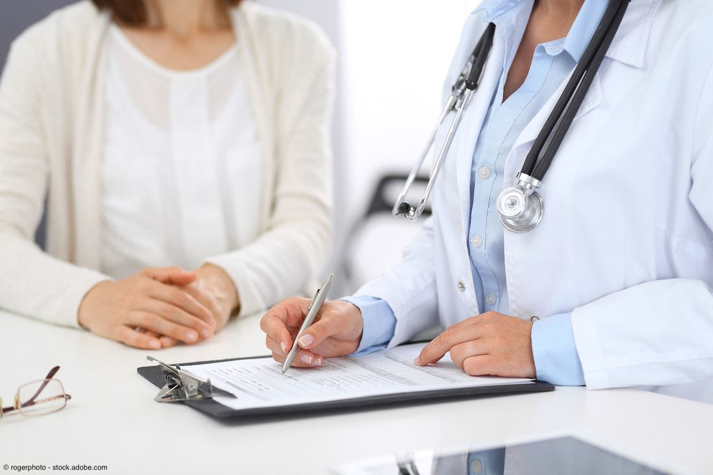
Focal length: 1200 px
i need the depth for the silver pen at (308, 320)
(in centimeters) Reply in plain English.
Seen from the camera, the silver pen at (308, 320) lies at a depth of 112.7 cm.

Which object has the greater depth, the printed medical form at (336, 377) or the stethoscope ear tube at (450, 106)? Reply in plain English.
Of the printed medical form at (336, 377) and the stethoscope ear tube at (450, 106), the one with the larger depth is the stethoscope ear tube.

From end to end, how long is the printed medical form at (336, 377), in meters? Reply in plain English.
Measured end to end, the printed medical form at (336, 377) is approximately 0.311 m.

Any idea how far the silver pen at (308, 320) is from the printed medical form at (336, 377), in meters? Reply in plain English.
The distance separating the silver pen at (308, 320) and the printed medical form at (336, 377) is roughly 0.067 m.

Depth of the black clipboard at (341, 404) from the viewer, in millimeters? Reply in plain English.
The black clipboard at (341, 404) has a depth from the camera of 997 mm.

